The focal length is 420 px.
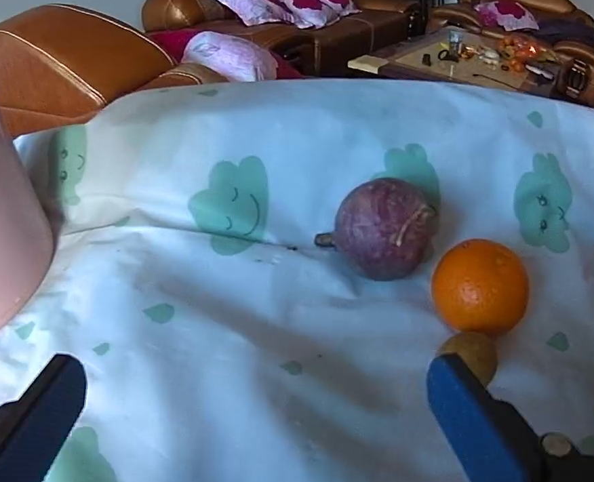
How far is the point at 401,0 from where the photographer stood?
302.1 cm

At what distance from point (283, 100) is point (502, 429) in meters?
0.21

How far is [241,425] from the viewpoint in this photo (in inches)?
5.65

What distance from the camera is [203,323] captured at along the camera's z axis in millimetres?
177

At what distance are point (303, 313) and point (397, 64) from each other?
1.58 m

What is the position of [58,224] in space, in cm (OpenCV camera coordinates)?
(-15.5, -1.1, 23.9)

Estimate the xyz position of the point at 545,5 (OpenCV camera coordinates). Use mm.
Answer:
(2271, -2058, 2756)

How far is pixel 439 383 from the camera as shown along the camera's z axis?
0.339ft

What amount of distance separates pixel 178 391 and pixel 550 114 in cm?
27.2

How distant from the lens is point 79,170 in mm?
234

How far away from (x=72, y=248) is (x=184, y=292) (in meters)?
0.09

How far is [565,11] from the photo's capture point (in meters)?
2.69

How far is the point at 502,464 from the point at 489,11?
3.71m

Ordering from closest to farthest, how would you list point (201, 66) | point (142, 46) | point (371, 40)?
1. point (142, 46)
2. point (201, 66)
3. point (371, 40)

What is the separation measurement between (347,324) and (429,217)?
6.1 cm

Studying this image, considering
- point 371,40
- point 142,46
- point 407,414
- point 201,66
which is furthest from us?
point 371,40

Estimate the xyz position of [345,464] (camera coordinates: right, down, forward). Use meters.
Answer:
(0.019, 0.080, 0.134)

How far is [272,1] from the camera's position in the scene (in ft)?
6.90

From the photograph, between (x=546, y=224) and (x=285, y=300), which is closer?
(x=285, y=300)

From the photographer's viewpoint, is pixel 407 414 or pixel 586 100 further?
pixel 586 100

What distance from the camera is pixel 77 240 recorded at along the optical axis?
0.726ft

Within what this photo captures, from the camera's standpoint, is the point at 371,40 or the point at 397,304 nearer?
the point at 397,304

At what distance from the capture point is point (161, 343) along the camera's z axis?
16.7cm
